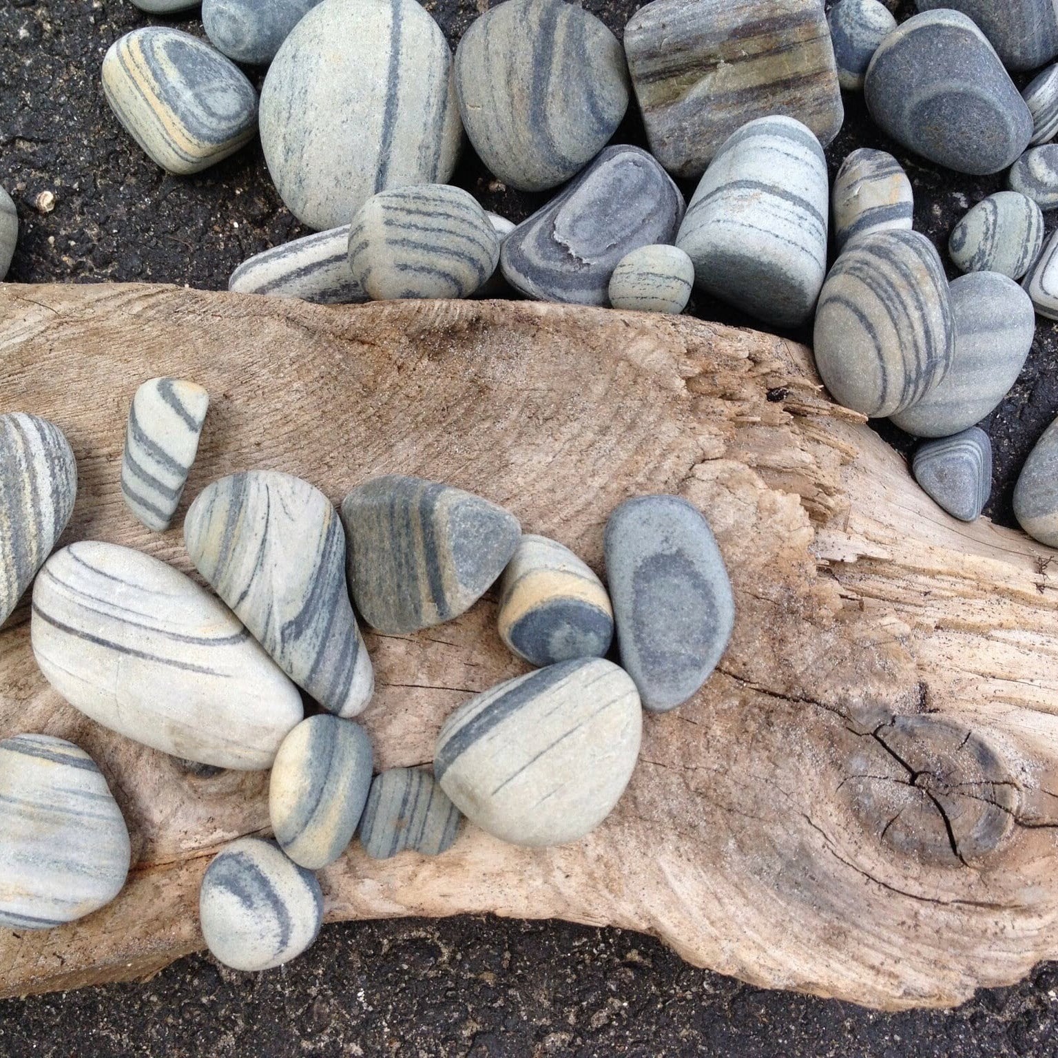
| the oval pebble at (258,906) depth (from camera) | 34 cm. |
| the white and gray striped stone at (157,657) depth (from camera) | 34 cm. |
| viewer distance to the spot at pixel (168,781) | 36 cm. |
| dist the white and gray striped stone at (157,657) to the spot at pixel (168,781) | 4 cm. |
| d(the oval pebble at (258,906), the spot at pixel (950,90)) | 32 cm. |
